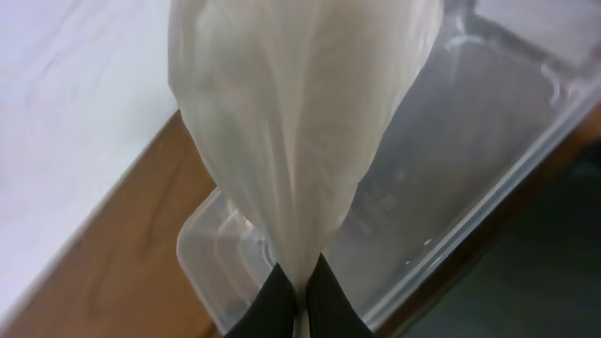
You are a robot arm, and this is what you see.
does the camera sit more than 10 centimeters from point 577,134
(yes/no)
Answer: yes
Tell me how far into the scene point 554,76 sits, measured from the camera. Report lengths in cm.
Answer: approx. 23.3 centimeters
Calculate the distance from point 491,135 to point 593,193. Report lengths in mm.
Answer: approx. 77 millimeters
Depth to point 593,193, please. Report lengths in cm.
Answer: approx. 21.7 centimeters
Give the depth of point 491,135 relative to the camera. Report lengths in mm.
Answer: approx. 238 millimeters
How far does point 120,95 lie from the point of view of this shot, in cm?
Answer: approx. 34.3 centimeters
